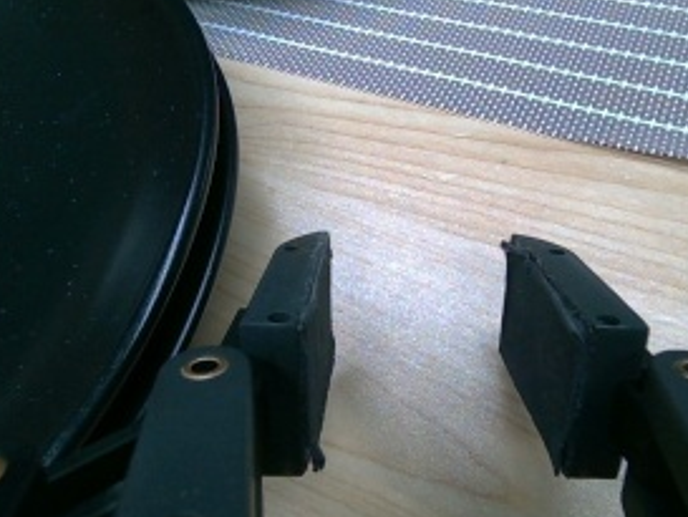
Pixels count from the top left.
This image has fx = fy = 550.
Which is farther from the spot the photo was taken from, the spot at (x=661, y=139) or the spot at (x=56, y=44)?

It would be the spot at (x=56, y=44).

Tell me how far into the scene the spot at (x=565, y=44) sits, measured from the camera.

About 15.8cm.

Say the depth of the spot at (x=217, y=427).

It's 6.0cm away.

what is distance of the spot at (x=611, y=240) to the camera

It's 12.2cm away.

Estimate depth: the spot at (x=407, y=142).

14.8cm, roughly.

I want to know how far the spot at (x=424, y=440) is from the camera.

I'd say 10.6cm.

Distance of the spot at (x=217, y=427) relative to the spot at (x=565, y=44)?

Estimated: 15.1cm.

